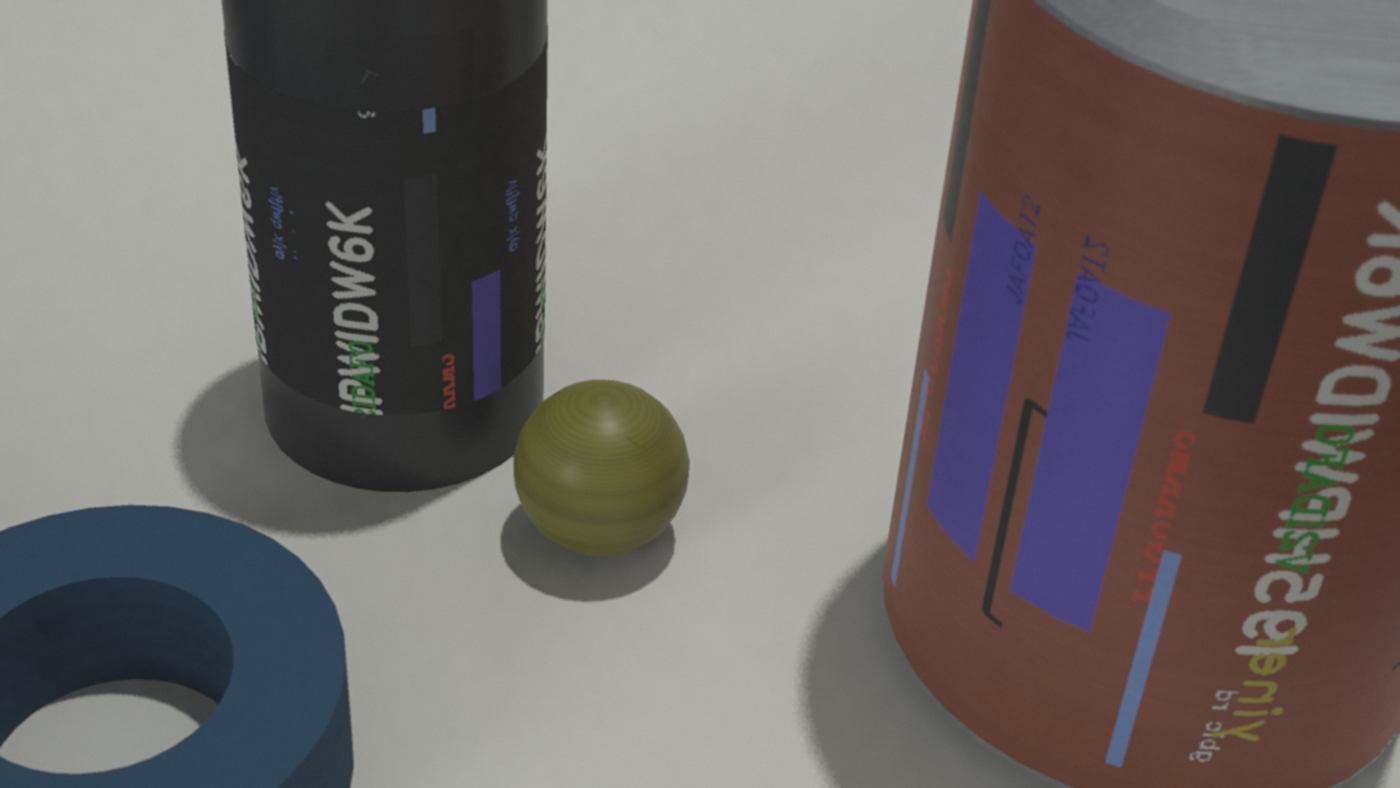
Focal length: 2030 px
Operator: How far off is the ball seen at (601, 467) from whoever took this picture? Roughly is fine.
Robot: 275 mm
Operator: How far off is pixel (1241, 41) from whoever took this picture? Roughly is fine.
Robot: 195 mm
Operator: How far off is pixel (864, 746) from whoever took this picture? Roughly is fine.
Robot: 267 mm
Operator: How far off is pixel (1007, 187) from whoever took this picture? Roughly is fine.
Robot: 221 mm
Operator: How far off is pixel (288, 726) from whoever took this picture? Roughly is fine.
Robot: 239 mm
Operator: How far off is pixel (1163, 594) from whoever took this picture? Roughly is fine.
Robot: 233 mm
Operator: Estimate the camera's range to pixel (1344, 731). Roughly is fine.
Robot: 252 mm
